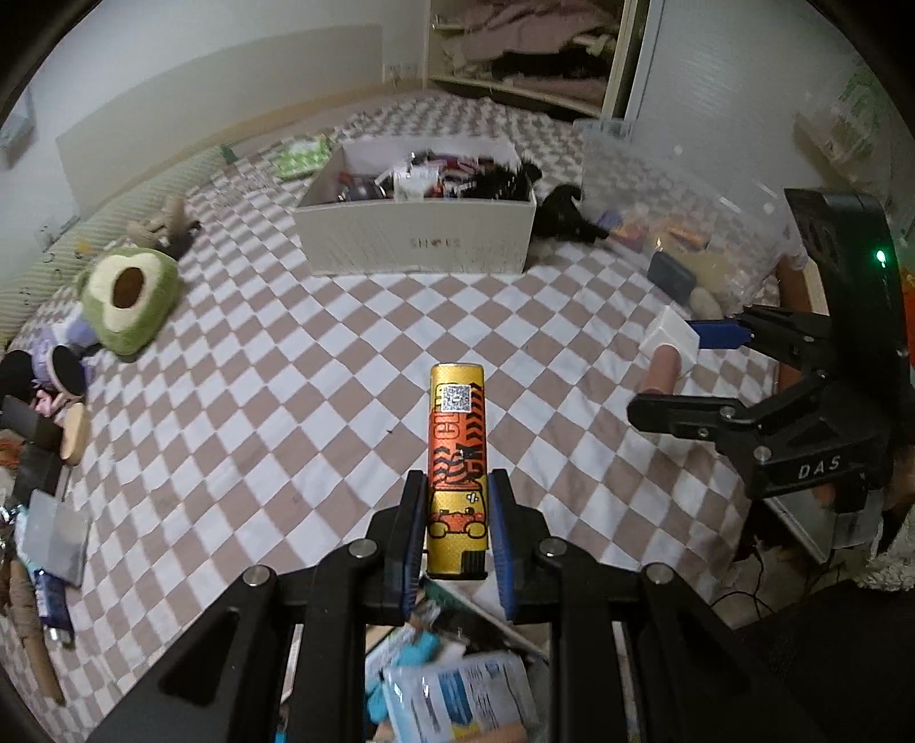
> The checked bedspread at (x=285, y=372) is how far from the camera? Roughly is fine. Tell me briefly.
Roughly 37 cm from the viewpoint.
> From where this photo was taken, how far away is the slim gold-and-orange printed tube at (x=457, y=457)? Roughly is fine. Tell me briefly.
About 12 cm from the camera.
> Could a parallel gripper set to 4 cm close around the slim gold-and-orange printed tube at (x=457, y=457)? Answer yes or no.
Yes.
